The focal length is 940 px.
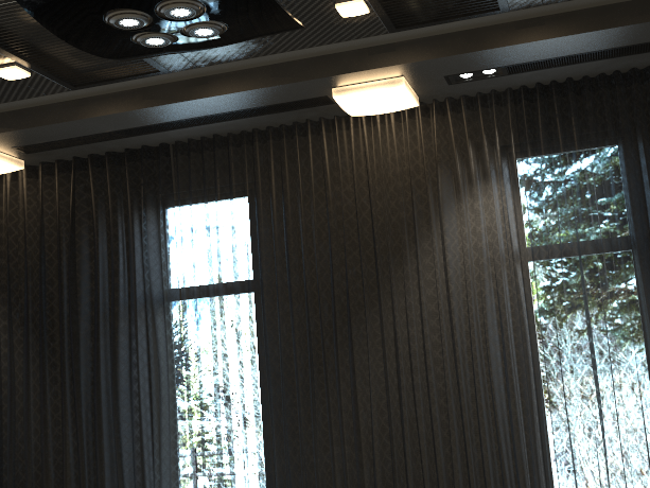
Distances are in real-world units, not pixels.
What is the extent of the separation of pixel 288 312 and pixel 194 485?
1.40m

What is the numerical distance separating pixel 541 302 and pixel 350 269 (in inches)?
52.8

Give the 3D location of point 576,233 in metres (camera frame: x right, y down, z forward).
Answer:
(1.67, -0.07, 6.22)

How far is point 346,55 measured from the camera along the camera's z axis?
20.0 ft

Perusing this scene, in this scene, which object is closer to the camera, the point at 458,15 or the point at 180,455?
the point at 458,15

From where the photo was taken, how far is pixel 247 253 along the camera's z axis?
6.91 m

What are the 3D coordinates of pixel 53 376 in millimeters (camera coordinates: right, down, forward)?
(-2096, 1018, 7322)

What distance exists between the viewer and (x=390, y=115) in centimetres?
674

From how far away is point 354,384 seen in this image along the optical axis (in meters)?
6.52

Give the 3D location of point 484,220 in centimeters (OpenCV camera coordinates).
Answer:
(110, -17, 651)

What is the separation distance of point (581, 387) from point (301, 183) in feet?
7.93

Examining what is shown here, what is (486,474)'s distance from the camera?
6.19 metres

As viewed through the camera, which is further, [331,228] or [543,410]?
[331,228]

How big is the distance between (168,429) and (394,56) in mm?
3197

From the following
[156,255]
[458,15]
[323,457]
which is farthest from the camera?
[156,255]

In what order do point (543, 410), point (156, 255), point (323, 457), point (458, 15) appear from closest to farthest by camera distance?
1. point (458, 15)
2. point (543, 410)
3. point (323, 457)
4. point (156, 255)

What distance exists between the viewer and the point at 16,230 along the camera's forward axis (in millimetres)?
7593

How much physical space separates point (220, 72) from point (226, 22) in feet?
6.14

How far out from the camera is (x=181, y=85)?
21.1 ft

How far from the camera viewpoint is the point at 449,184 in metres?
6.60

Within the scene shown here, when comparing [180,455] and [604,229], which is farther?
[180,455]

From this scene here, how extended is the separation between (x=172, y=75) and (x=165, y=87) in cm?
16

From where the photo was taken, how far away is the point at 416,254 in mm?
6535
